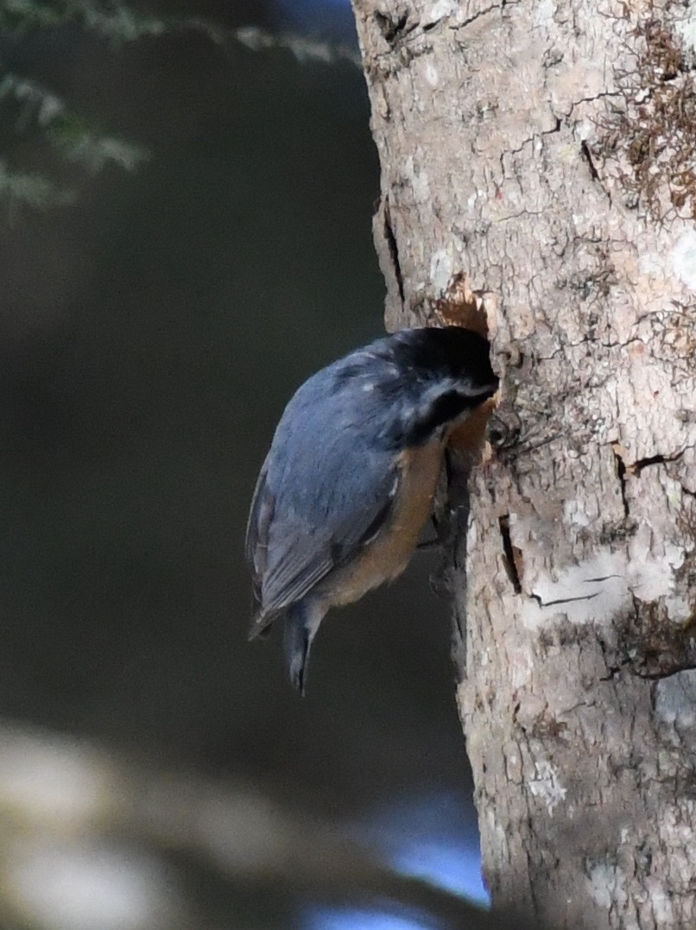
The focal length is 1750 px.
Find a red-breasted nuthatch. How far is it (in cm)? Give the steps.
Pixel: (357, 474)
Edge pixels: (254, 636), (446, 326)
Span in the image = √((446 − 254)² + (636 − 326)²) = 365 px
True span ≈ 9.0 cm
Distance from the camera = focal length × true span ÷ span in the image = 1750 × 9.0 ÷ 365 = 43.2 cm
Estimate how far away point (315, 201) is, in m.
0.532
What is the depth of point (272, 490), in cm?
44.5
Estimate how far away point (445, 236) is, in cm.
39.6
